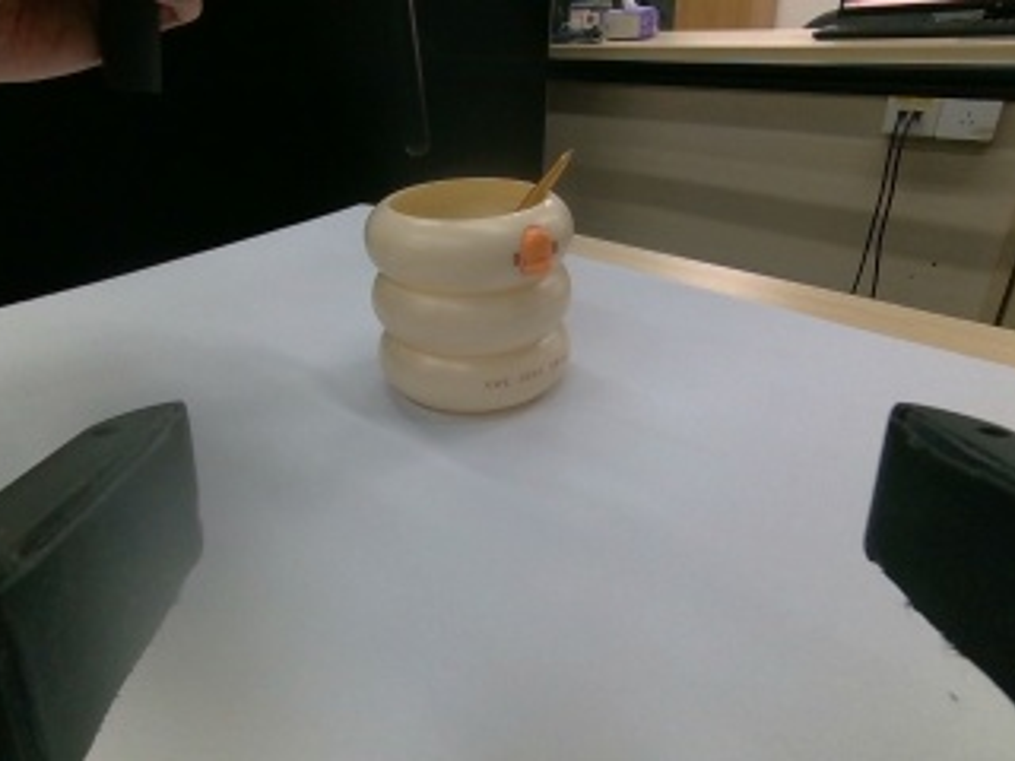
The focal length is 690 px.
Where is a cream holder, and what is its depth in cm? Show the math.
Position in the image: (471, 290)
Edges: (372, 294), (569, 294)
Size in the image = 569 - 372 = 197 px
Actual size: about 9.7 cm
Distance from the camera = focal length * actual size / size in the image = 690 * 9.7 / 197 = 34.0 cm
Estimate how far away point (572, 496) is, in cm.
28.9
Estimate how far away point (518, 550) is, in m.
0.264
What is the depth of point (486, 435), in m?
0.332
